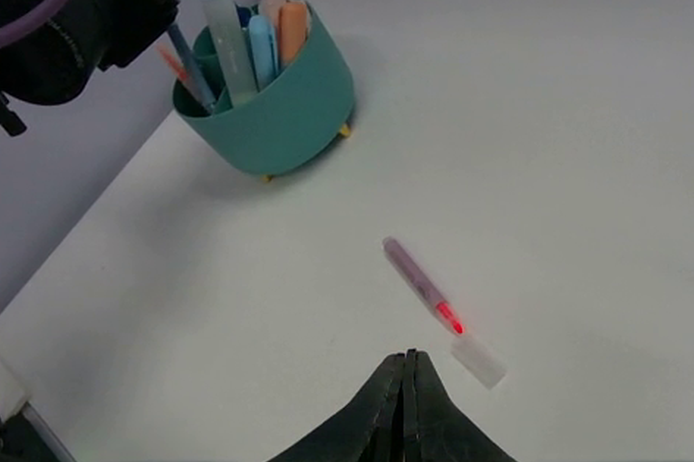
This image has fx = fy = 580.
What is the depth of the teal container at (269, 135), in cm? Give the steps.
Real size ≈ 13.8 cm
Edges: (196, 132), (335, 47)
Size in pixels = sqrt((335 - 196)^2 + (132 - 47)^2) = 163 px
Depth = focal length * real size / size in pixels = 580 * 13.8 / 163 = 49.1 cm
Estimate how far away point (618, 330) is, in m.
0.33
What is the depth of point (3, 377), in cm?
56.1
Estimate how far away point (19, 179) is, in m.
0.62
